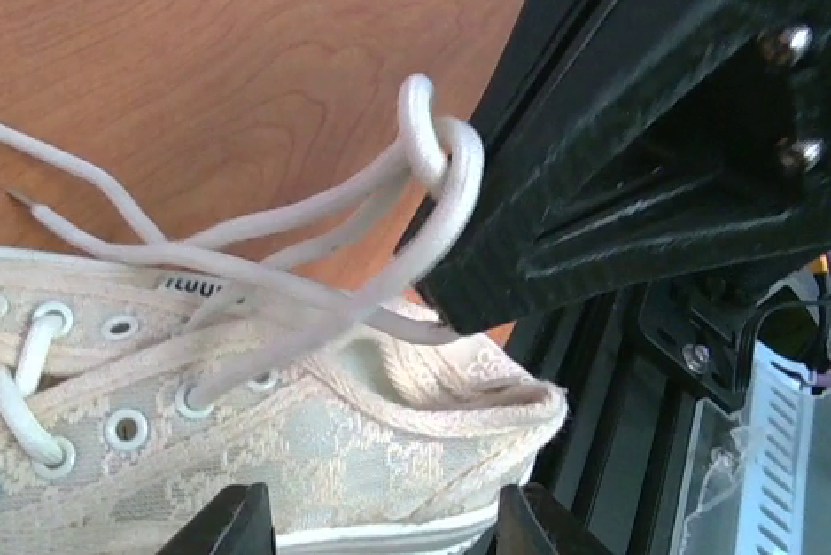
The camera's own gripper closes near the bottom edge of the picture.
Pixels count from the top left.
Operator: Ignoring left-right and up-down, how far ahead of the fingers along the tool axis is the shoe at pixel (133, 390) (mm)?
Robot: About 54 mm, forward only.
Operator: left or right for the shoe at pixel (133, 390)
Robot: The shoe at pixel (133, 390)? left.
